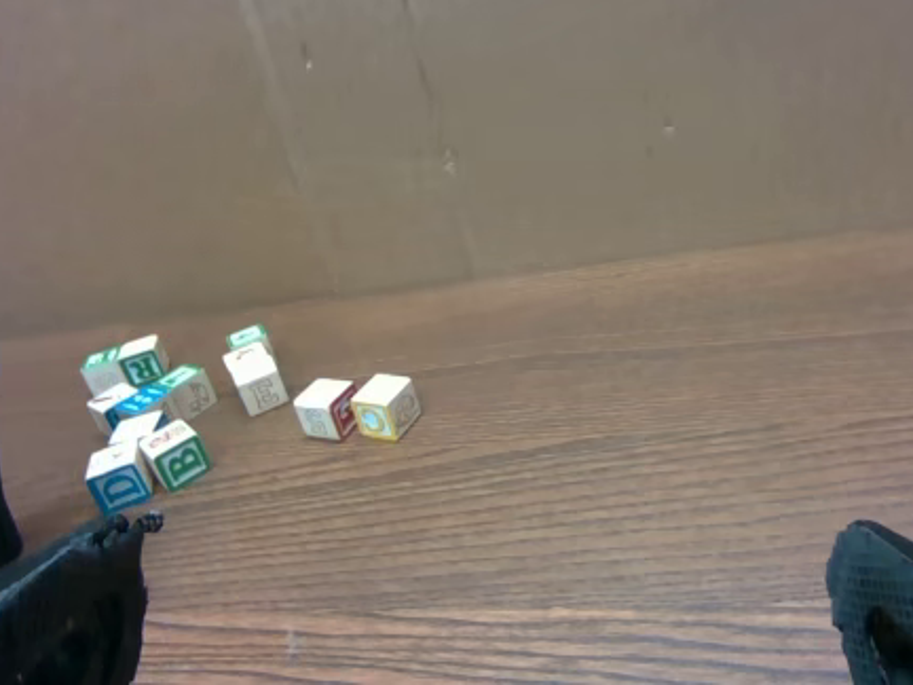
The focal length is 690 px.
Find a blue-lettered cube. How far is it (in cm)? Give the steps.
Location: (117, 470)
Edge pixels: (107, 447), (127, 505)
Size in pixels = sqrt((127 - 107)^2 + (505 - 447)^2) = 61 px
Physical size ≈ 3.9 cm
Depth = focal length * physical size / size in pixels = 690 * 3.9 / 61 = 44.1 cm
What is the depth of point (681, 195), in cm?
59.0
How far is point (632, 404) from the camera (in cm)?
42.7
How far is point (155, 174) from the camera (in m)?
0.664
